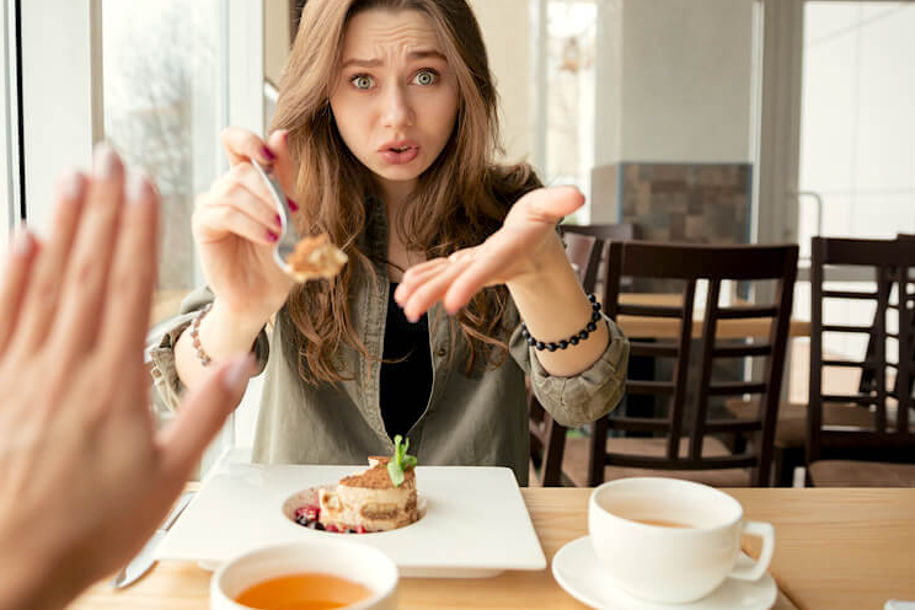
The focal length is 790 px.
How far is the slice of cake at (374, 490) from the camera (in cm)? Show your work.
Opposite edges: (317, 495), (418, 495)
True size: about 10.7 cm
Size in pixels = 418 - 317 = 101 px
Depth = focal length * true size / size in pixels = 790 * 10.7 / 101 = 83.7 cm
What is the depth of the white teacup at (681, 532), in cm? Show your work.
Opposite edges: (588, 533), (775, 545)
True size: about 15.2 cm
Size in pixels = sqrt((775 - 588)^2 + (545 - 533)^2) = 187 px
Depth = focal length * true size / size in pixels = 790 * 15.2 / 187 = 64.2 cm
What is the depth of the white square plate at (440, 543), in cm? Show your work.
Opposite edges: (160, 543), (544, 551)
True size: about 39.2 cm
Size in pixels = sqrt((544 - 160)^2 + (551 - 543)^2) = 384 px
Depth = focal length * true size / size in pixels = 790 * 39.2 / 384 = 80.6 cm
